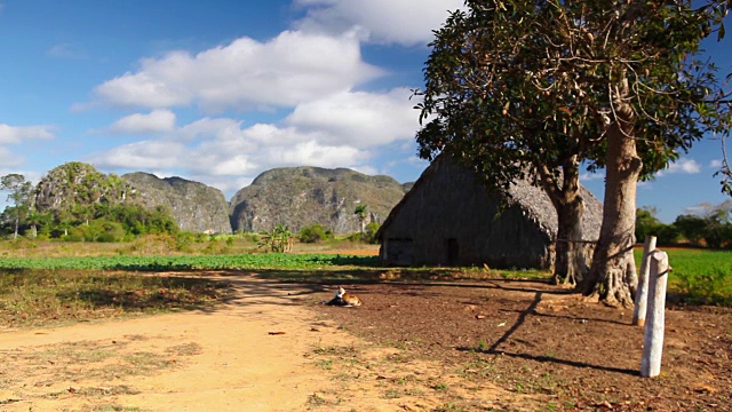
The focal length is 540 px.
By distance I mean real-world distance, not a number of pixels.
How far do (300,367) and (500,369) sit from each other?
235cm

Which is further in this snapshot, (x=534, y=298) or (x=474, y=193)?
(x=474, y=193)

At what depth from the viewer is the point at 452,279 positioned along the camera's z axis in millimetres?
16031

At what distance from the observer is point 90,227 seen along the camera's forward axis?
66250 millimetres

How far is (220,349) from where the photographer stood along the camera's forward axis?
730cm

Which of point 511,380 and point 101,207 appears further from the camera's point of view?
point 101,207

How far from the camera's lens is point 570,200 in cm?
1438

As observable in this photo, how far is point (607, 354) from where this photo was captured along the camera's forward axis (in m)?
7.03

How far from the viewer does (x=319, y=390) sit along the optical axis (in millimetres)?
5363

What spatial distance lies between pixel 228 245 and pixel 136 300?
35.9 metres

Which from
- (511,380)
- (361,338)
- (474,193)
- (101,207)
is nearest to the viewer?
(511,380)

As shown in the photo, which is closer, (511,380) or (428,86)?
(511,380)

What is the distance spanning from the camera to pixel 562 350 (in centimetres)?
719

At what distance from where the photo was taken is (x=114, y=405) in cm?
480

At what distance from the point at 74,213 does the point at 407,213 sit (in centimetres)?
6823

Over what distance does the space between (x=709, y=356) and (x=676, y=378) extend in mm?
1452

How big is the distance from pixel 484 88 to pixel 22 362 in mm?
9673

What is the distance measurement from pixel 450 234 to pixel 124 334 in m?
16.6

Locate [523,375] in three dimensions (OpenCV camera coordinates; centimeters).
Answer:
(177, 191, 604)

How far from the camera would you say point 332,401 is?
5.04 metres

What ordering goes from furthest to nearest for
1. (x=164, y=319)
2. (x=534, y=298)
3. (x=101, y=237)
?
1. (x=101, y=237)
2. (x=534, y=298)
3. (x=164, y=319)

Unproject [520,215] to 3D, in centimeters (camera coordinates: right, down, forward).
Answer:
(593, 37, 2052)

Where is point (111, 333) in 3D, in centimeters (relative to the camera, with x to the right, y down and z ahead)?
(-399, 200, 840)
